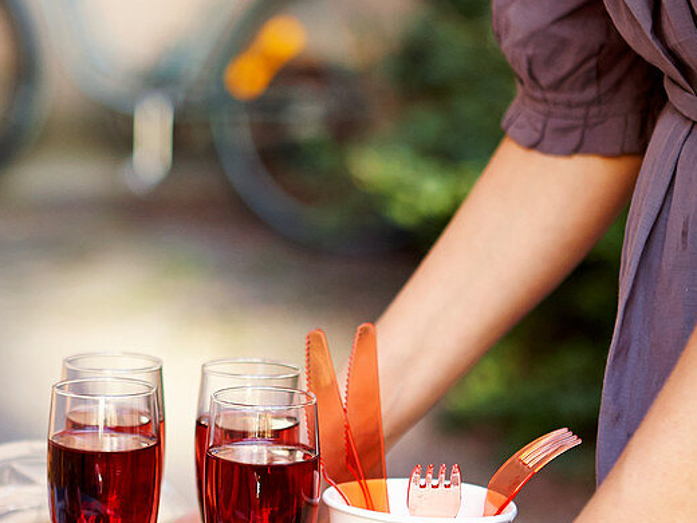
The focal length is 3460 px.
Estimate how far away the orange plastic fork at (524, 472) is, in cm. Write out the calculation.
Opposite edges: (482, 513), (573, 433)
Physical size parallel to the image plane ≈ 5.6 cm
Apparent size = √((573 − 482)² + (513 − 433)²) = 121 px
Distance = focal length × physical size / apparent size = 3460 × 5.6 / 121 = 160.1 cm
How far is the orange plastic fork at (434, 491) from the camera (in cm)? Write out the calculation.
Opposite edges: (407, 492), (461, 492)
Physical size parallel to the image plane ≈ 2.6 cm
Apparent size = 461 − 407 = 54 px
Distance = focal length × physical size / apparent size = 3460 × 2.6 / 54 = 166.6 cm
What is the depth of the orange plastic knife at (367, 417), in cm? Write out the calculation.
Opposite edges: (362, 324), (375, 511)
Physical size parallel to the image plane ≈ 9.0 cm
Apparent size = √((375 − 362)² + (511 − 324)²) = 187 px
Distance = focal length × physical size / apparent size = 3460 × 9.0 / 187 = 166.5 cm
